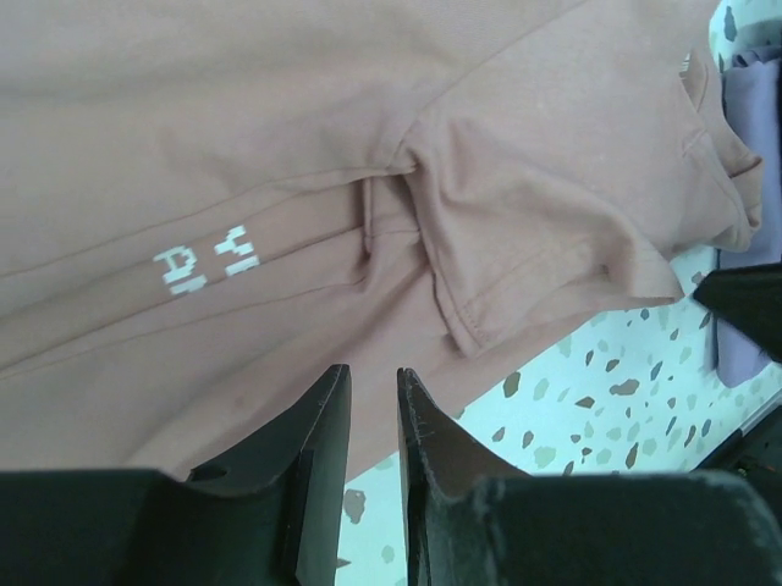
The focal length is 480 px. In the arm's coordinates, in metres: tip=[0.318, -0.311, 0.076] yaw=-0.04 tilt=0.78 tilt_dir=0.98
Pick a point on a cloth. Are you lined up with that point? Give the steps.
Cloth: pixel (257, 195)
Spot straight below the gripper: (310, 328)
Offset right in the picture ≈ -0.019 m
Offset up in the picture ≈ 0.055 m
Picture right, in the arm's axes = (cos(yaw), sin(yaw)) = (cos(-0.04), sin(-0.04)) = (0.999, -0.040)
Picture up, in the arm's axes = (-sin(yaw), cos(yaw)) = (0.040, 0.999)
Move = offset right × picture right + offset up × picture up = -0.019 × (0.999, -0.040) + 0.055 × (0.040, 0.999) = (-0.017, 0.056) m
New position = tip + move = (0.318, -0.311) + (-0.017, 0.056) = (0.301, -0.255) m
Length of the move = √((-0.017)² + 0.056²) = 0.059 m
Lined up (within 0.02 m)? 0.059 ≥ 0.02, so no
